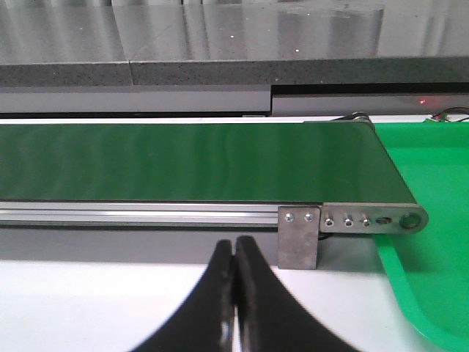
how far forward along the gripper's pointing direction is the green tray at (426, 263) relative to the finger tips
Measure in millimetres. Number only.
171
Should the TCP slide left or right to align with the green tray at (426, 263)?
right
